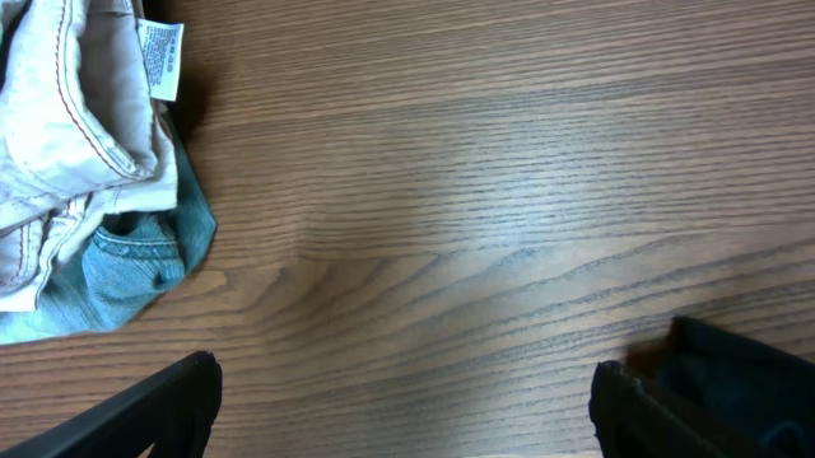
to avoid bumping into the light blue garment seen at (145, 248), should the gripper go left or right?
Right
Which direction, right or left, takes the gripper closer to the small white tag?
Left
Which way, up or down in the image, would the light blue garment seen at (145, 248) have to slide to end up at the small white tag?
Up
